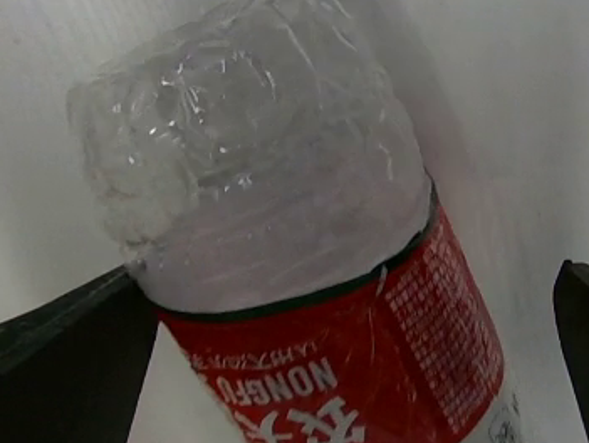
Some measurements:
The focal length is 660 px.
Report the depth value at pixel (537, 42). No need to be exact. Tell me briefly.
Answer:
Pixel (537, 42) has a depth from the camera of 15 cm.
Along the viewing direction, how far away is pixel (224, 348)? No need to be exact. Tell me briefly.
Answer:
Pixel (224, 348) sits 12 cm from the camera.
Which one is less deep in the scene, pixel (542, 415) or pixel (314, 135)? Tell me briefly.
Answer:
Looking at pixel (542, 415) and pixel (314, 135), what sits nearer the lens is pixel (314, 135).
